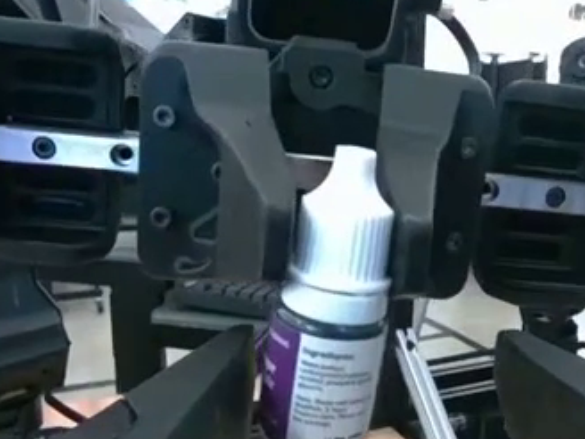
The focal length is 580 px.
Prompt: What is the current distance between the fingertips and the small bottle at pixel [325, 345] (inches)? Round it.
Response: 1 in

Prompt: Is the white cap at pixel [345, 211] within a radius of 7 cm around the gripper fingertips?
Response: Yes

